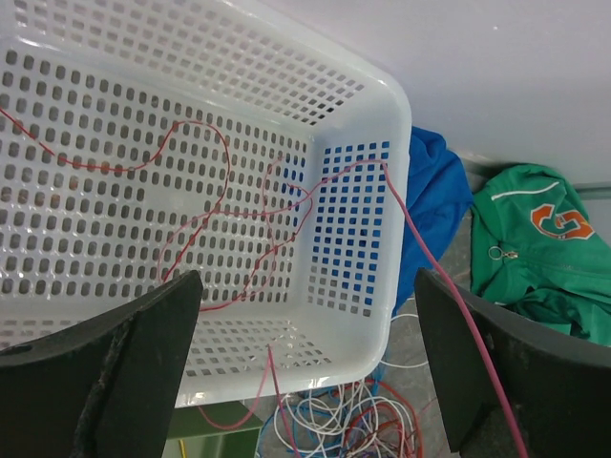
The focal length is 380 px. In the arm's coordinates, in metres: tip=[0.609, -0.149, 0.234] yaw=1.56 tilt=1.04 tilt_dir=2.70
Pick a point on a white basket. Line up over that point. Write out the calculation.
White basket: pixel (100, 73)
Spot straight below the gripper: (168, 257)
Gap right in the picture: about -0.054 m
Gap up in the picture: about 0.143 m
Picture right, in the arm's axes = (cos(yaw), sin(yaw)) = (cos(1.56), sin(1.56)) = (0.011, 1.000)
Picture up, in the arm's axes = (-sin(yaw), cos(yaw)) = (-1.000, 0.011)
Move = gap right * picture right + gap up * picture up = -0.054 * (0.011, 1.000) + 0.143 * (-1.000, 0.011) = (-0.144, -0.052) m
New position = tip + move = (0.609, -0.149) + (-0.144, -0.052) = (0.465, -0.201) m
Length of the move = sqrt((-0.144)^2 + (-0.052)^2) = 0.153 m
Lined up already (within 0.02 m)? 0.153 >= 0.02, so no
